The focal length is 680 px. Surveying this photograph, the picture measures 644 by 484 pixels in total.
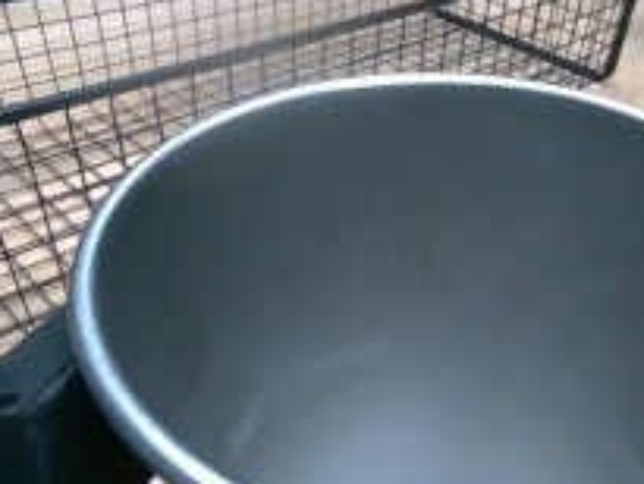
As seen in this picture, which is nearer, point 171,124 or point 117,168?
point 117,168

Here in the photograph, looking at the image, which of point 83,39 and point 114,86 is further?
point 83,39

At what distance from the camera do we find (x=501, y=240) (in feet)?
0.361

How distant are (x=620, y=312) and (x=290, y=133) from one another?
0.181 feet

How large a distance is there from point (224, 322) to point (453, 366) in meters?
0.046

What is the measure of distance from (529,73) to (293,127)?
0.344m

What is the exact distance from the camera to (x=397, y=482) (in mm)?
132

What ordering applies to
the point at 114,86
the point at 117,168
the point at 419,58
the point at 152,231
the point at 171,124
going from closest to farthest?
the point at 152,231, the point at 114,86, the point at 117,168, the point at 171,124, the point at 419,58

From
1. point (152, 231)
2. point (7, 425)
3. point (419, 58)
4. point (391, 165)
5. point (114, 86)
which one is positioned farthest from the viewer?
point (419, 58)

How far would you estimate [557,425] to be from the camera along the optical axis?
0.368ft

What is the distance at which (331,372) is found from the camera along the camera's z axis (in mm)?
120

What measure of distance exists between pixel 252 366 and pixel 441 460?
47 mm

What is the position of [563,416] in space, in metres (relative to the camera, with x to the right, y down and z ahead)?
(0.041, 0.029, 0.111)

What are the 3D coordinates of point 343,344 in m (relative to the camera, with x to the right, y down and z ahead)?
(0.004, 0.018, 0.120)

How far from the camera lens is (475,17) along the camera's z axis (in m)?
0.477

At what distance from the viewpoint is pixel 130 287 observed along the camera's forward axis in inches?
3.10

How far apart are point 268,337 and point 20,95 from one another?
307 mm

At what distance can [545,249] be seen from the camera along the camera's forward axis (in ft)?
0.349

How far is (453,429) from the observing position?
0.415 ft

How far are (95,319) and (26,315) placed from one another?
0.612 feet

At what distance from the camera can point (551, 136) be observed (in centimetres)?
9.9

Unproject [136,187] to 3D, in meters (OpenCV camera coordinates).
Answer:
(-0.021, -0.006, 0.081)

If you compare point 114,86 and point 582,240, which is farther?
point 114,86
